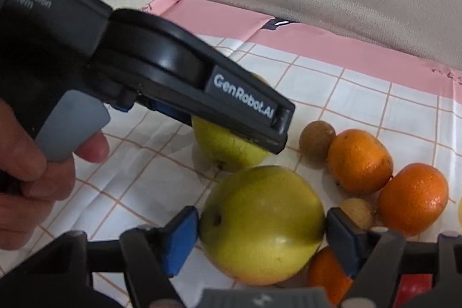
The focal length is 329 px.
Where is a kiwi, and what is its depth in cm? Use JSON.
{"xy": [316, 138], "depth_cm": 23.0}
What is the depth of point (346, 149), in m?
0.203
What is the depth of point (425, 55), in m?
0.380
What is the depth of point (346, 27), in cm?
41.1
